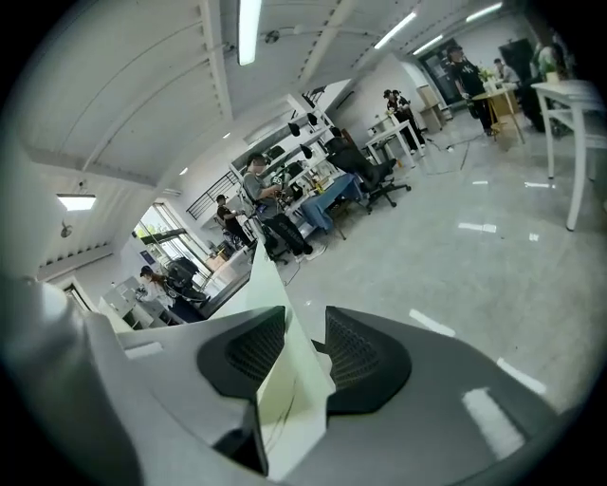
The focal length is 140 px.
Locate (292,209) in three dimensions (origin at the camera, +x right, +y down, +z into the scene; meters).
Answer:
(-0.186, -0.473, 2.290)

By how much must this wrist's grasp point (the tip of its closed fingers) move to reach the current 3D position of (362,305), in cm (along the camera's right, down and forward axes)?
(45.5, 45.5, 88.9)

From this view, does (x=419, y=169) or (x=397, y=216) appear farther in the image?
(x=419, y=169)

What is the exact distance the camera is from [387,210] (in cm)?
172.6

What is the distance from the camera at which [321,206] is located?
1619 millimetres

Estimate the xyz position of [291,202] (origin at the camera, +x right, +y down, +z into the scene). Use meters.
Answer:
(-0.281, -0.813, 3.187)

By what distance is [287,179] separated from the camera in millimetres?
2280

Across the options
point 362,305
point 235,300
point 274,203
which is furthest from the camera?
point 274,203

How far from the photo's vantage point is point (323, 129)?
2300 millimetres

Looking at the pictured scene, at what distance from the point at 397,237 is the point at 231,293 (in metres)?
2.776

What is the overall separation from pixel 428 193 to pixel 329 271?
1556 mm

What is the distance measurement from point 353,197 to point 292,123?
1636 millimetres

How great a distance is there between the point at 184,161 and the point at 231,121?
1.202 m

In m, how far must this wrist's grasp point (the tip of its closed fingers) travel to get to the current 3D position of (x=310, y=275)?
1.688

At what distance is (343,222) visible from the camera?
225.5 cm

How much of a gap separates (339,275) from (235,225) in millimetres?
2781

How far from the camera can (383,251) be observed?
1.273 meters

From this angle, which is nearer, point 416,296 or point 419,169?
point 416,296

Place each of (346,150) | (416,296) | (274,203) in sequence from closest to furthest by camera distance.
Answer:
(416,296) → (346,150) → (274,203)

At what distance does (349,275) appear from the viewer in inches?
52.42

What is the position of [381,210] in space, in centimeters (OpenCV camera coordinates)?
(106.8, -39.0, 182.1)

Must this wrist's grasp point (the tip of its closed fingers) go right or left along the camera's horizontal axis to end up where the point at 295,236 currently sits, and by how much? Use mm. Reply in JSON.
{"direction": "left", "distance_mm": 111}

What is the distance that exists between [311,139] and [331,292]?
2.519 m

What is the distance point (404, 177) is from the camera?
205.9 cm

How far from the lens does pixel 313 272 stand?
1751 mm

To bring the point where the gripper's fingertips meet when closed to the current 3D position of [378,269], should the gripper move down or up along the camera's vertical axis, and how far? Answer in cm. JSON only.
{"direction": "down", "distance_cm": 21.3}
